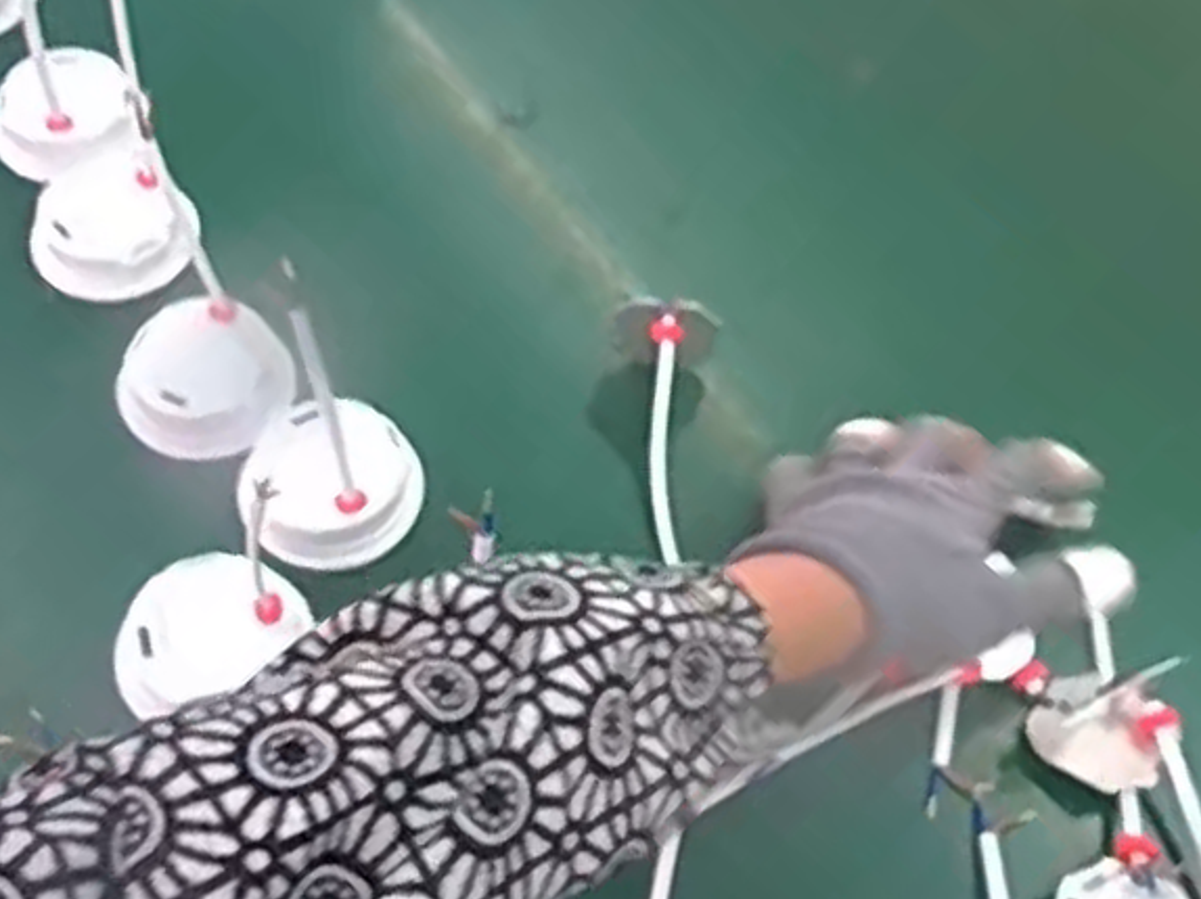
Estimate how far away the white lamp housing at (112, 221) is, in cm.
61.9
